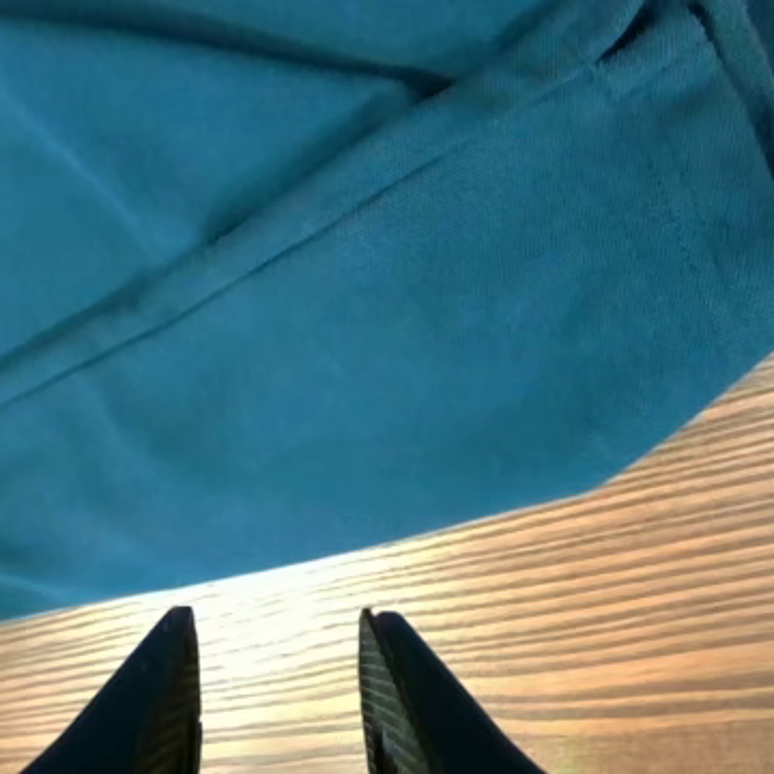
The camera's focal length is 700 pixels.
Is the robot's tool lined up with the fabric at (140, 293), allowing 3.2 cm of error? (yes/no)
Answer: No.
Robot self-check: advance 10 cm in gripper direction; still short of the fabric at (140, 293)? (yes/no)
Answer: Yes.
